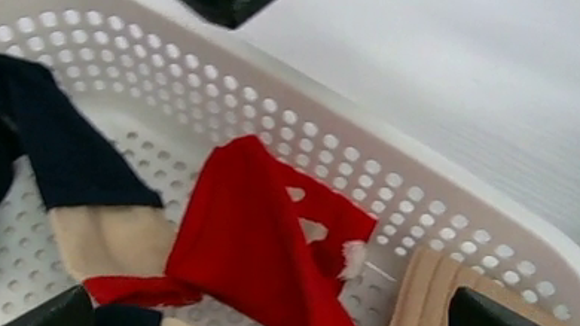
Toward the basket at (170,91), does the red sock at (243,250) need to move up or down in the image?
up
The gripper stays where it is. In which sideways direction in the picture should the basket at (170,91) be moved to line up with it?
right
Which way do you shift the gripper sideways to widen the gap between it and the red sock?
right
